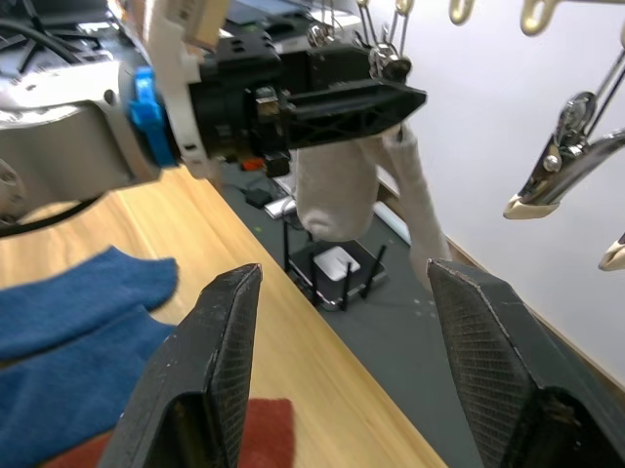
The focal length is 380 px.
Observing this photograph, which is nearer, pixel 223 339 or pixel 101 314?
pixel 223 339

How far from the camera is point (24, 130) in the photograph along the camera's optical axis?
0.528ft

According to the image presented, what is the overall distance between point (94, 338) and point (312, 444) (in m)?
0.195

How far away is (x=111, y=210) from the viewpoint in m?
0.450

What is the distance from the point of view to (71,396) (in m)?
0.276

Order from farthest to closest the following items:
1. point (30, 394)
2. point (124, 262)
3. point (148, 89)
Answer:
point (124, 262), point (30, 394), point (148, 89)

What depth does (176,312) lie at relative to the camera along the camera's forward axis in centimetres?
34.2

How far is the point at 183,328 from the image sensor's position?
2.79 inches

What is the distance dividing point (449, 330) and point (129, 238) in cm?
40.0

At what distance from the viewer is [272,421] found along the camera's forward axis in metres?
0.272

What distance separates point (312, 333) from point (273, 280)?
0.070 meters

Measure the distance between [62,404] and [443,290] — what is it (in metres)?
0.300

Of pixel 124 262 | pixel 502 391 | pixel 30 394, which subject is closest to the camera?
pixel 502 391

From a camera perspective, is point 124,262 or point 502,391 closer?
point 502,391

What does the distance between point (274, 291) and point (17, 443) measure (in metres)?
0.214

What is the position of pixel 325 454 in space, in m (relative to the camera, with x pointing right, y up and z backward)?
(0.008, -0.153, -0.258)

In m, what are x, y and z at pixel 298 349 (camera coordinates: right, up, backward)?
(-0.013, -0.100, -0.319)

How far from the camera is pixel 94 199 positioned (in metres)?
0.206

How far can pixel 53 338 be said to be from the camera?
310 millimetres

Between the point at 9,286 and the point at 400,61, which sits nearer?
the point at 400,61

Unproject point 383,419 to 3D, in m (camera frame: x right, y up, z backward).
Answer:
(0.050, -0.138, -0.276)

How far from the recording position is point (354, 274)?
1.132m

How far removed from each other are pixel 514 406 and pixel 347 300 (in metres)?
1.042
